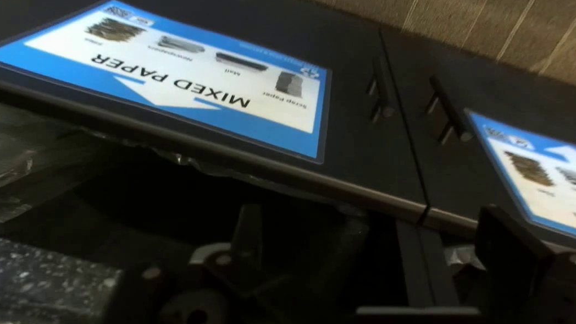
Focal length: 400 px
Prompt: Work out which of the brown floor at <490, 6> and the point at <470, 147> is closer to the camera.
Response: point at <470, 147>

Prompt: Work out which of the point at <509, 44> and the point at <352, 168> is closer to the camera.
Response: point at <352, 168>

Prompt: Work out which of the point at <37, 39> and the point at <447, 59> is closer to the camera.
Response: point at <37, 39>

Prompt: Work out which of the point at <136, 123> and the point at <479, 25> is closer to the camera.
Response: point at <136, 123>

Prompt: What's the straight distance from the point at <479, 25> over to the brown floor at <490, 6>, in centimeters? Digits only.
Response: 4.0

